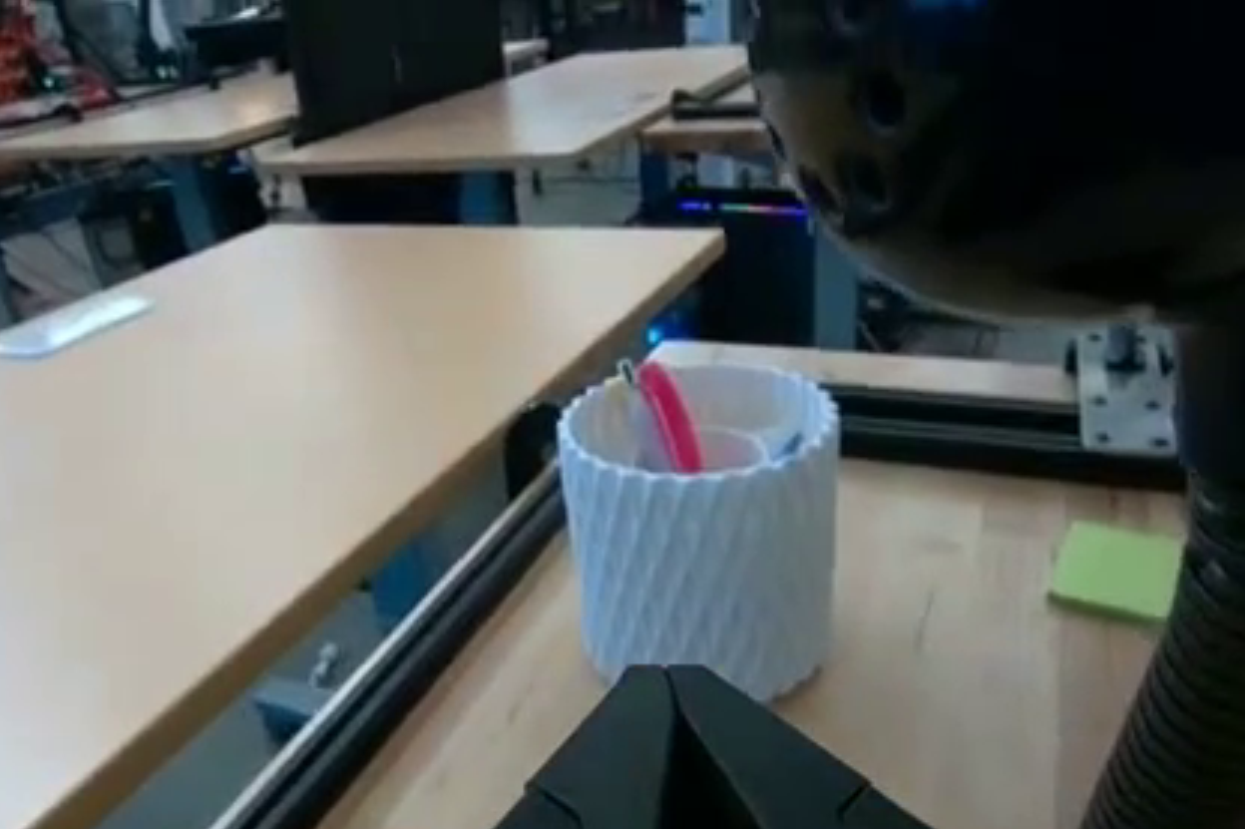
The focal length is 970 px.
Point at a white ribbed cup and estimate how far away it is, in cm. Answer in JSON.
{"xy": [704, 549], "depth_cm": 36.8}
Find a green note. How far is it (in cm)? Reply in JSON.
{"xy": [1114, 567], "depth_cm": 47.9}
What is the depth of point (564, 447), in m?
0.393
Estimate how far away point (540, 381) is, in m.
0.802
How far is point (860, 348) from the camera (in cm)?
212.8
